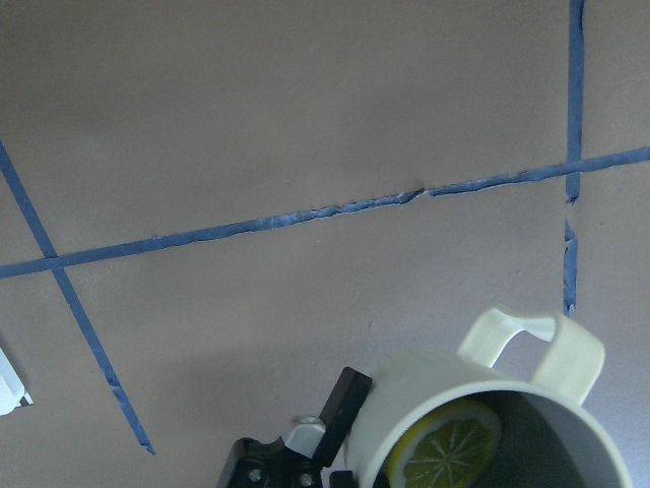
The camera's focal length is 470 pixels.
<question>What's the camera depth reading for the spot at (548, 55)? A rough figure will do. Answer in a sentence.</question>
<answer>From where the picture was taken, the spot at (548, 55) is about 31 centimeters away.</answer>
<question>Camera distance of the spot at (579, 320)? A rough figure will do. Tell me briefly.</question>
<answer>The depth at the spot at (579, 320) is 40 centimeters.</answer>
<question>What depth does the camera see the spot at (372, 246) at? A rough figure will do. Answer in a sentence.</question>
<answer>The spot at (372, 246) appears at a camera distance of 37 centimeters.</answer>
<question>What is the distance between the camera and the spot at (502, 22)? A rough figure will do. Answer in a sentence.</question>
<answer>Looking through the camera, the spot at (502, 22) is about 30 centimeters away.</answer>
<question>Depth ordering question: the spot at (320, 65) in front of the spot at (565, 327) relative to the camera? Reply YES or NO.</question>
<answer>NO</answer>
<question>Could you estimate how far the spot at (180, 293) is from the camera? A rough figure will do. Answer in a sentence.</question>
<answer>The estimated depth of the spot at (180, 293) from the camera is 38 centimeters.</answer>
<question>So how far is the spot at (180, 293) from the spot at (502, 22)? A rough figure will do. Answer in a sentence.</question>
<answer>The actual distance between the spot at (180, 293) and the spot at (502, 22) is close to 30 centimeters.</answer>
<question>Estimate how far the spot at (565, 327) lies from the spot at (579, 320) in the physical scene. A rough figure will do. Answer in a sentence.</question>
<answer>A straight line from the spot at (579, 320) to the spot at (565, 327) would be 21 centimeters long.</answer>
